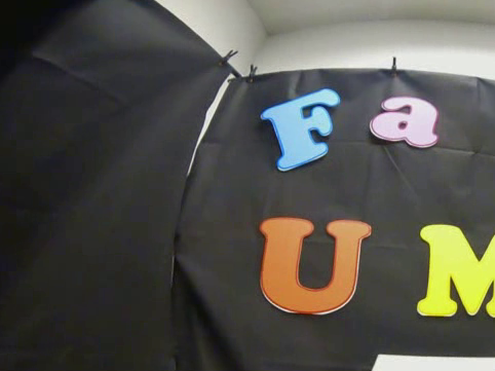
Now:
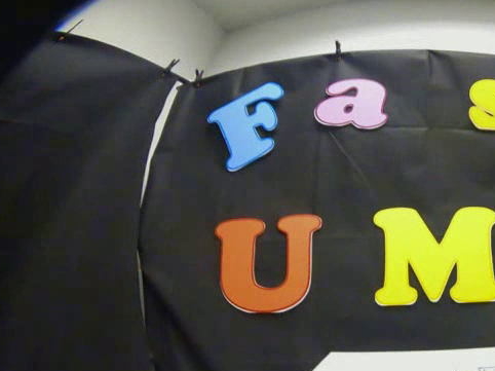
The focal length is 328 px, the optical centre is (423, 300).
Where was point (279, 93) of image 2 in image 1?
[336, 100]
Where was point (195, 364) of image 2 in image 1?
[220, 360]
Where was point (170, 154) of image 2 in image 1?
[218, 146]
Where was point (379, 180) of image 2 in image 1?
[427, 197]
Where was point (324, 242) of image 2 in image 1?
[370, 249]
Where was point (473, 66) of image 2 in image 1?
out of view
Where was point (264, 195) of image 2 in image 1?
[314, 198]
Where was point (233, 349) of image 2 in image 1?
[266, 348]
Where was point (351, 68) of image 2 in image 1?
[405, 86]
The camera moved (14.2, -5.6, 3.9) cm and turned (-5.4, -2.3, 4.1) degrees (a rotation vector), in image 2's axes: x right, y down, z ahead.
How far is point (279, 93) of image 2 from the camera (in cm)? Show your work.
Same point in image 1: (336, 100)
Lens distortion: too large to triangulate
Estimated depth ~ 76.6 cm
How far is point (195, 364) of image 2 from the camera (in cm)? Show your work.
Same point in image 1: (220, 360)
Lens distortion: too large to triangulate
Estimated depth ~ 77.1 cm
